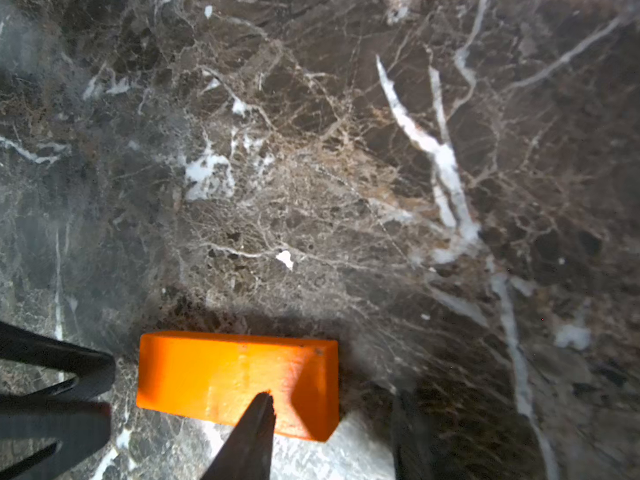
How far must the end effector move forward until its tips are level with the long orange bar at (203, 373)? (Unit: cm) approximately 1.9 cm
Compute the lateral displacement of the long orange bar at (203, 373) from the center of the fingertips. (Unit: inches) 1.9 in left
